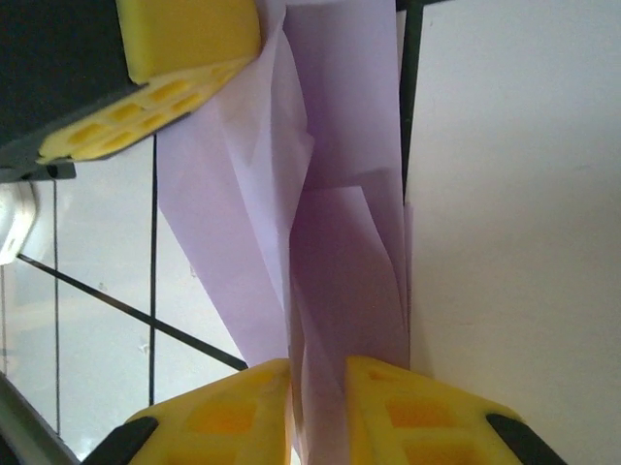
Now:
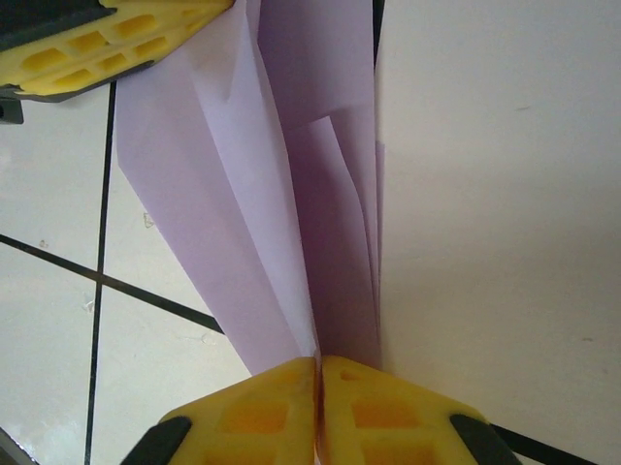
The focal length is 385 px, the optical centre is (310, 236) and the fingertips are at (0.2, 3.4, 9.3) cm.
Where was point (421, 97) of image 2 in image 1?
[457, 159]
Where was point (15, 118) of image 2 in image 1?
[68, 174]
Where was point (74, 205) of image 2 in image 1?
[127, 252]
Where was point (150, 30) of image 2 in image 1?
[183, 90]
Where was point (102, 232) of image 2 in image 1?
[153, 279]
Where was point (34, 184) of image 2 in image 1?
[92, 230]
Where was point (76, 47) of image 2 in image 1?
[114, 119]
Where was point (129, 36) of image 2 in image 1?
[163, 99]
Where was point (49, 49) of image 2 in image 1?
[91, 125]
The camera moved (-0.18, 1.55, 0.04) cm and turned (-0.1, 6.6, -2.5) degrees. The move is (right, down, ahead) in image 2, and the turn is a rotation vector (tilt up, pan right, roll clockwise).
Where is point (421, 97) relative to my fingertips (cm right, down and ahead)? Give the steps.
In image 1: (457, 159)
Lens distortion: small
Corrected for the turn = (457, 159) rotated by (0.1, -6.6, 2.5) degrees = (411, 166)
Parallax in y = 166 − 97 = 69 px
Pixels from centre = 166 − 236 = -70 px
Depth = (focal length × move down − pixels from centre × move ahead) / parallax = (385 × 1.55 − (-70) × 0.04) / 69 = (596.75 − (-2.8)) / 69 = 599.55 / 69 = 8.7 cm
Right of the camera = (x − centre x) × depth / focal length = (421 − 310) × 8.7 / 385 = 2.5 cm
Down from the camera = (y − centre y) × depth / focal length = (97 − 236) × 8.7 / 385 = -3.1 cm
Offset = (right, down, depth) − fingertips = (2.5, -3.1, 8.7) − (0.2, 3.4, 9.3) = (2.3, -6.5, -0.6) cm
Would closing now pinch that exact spot? no
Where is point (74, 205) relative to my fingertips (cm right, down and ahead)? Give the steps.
In image 1: (127, 252)
Lens distortion: small
Corrected for the turn = (127, 252) rotated by (0.1, -6.6, 2.5) degrees = (69, 243)
Parallax in y = 243 − 205 = 38 px
Pixels from centre = 243 − 236 = 7 px
Depth = (focal length × move down − pixels from centre × move ahead) / parallax = (385 × 1.55 − 7 × 0.04) / 38 = (596.75 − 0.28) / 38 = 596.47 / 38 = 15.7 cm
Right of the camera = (x − centre x) × depth / focal length = (74 − 310) × 15.7 / 385 = -9.6 cm
Down from the camera = (y − centre y) × depth / focal length = (205 − 236) × 15.7 / 385 = -1.3 cm
Offset = (right, down, depth) − fingertips = (-9.6, -1.3, 15.7) − (0.2, 3.4, 9.3) = (-9.8, -4.7, 6.4) cm
Would closing now pinch that exact spot? no
